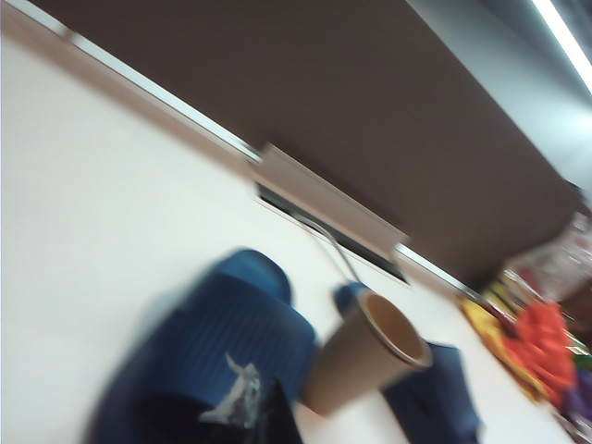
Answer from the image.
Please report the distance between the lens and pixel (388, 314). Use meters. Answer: ~0.383 m
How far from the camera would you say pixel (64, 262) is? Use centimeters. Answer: ~30.5 cm
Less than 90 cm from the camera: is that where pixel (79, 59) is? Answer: yes
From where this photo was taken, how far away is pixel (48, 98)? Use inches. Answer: ~17.7 in
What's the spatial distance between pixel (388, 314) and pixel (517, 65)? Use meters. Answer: ~1.764 m
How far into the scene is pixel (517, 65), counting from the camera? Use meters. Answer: ~1.760 m
